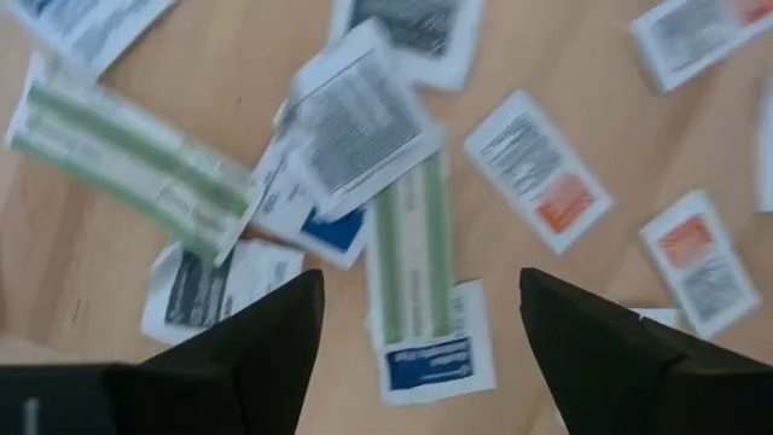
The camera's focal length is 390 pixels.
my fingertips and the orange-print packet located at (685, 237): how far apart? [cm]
13.0
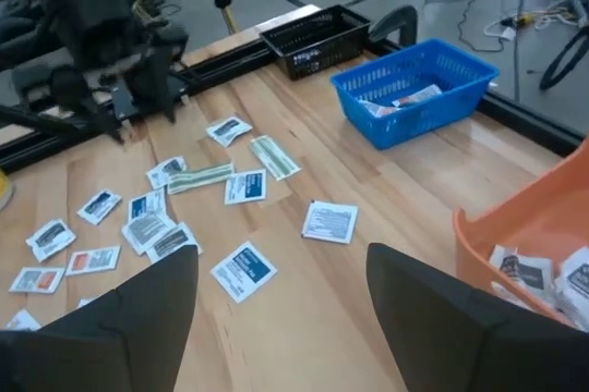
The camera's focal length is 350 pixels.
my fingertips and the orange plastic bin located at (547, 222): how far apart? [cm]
31.6
